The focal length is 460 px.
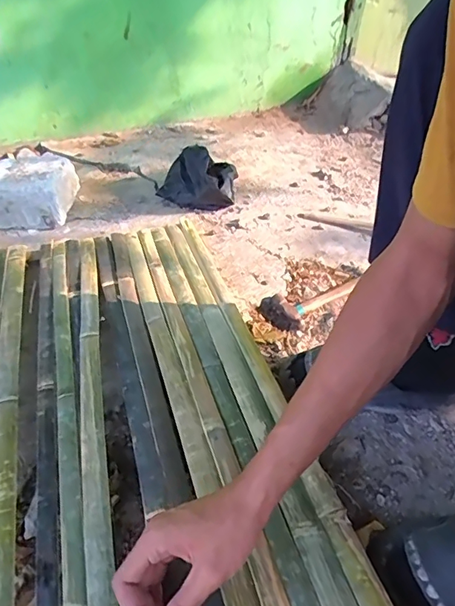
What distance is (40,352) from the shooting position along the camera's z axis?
71.1 centimetres

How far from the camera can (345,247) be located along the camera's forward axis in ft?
3.386

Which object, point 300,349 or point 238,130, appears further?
point 238,130

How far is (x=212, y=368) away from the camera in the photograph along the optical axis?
0.676m

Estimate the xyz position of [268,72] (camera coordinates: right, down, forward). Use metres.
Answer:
(0.138, -0.764, 1.543)

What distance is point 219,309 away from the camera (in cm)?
79.2

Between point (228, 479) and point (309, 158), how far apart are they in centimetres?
111.4

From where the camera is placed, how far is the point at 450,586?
0.454m

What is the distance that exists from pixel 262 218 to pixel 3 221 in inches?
23.65

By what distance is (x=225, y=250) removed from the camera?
39.11 inches

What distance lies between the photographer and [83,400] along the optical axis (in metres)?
0.609

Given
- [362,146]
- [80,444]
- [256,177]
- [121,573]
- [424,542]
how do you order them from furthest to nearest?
[362,146] > [256,177] > [80,444] > [424,542] > [121,573]

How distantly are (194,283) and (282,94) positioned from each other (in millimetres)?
1050

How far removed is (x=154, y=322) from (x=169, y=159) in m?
0.744

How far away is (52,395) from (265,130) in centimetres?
116.1

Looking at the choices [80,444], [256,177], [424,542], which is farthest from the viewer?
[256,177]

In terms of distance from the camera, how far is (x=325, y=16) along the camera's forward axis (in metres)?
1.508

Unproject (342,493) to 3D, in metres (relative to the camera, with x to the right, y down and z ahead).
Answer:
(0.142, 0.236, 0.574)

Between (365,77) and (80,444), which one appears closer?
(80,444)

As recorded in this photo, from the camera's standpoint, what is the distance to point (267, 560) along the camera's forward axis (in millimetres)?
461

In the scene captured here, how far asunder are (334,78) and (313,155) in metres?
0.412

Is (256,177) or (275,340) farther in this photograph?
(256,177)

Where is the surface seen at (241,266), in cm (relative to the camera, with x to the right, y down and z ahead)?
(2.9, -7.4, 94.4)
